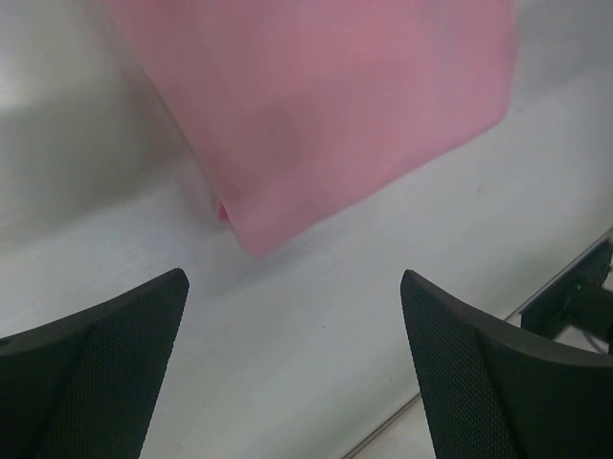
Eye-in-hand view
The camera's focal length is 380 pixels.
[request] How far does the folded light pink cotton t-shirt at <326, 106> lie from the point of view of this shot? A rough figure will do.
[reply] 0.21m
[request] What's the as-the-crow-flies distance from the surface at <25, 433> to the folded light pink cotton t-shirt at <326, 106>? A rough figure will do.
[reply] 0.19m
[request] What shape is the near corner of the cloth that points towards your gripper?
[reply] A rounded point.
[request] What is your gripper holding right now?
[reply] Nothing, it's empty.
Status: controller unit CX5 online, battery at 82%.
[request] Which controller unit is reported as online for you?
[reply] The controller unit online is CX5.
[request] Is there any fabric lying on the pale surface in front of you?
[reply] Yes, there is.
[request] Camera distance of the surface at <30, 177>? A rough figure will do.
[reply] 0.15m
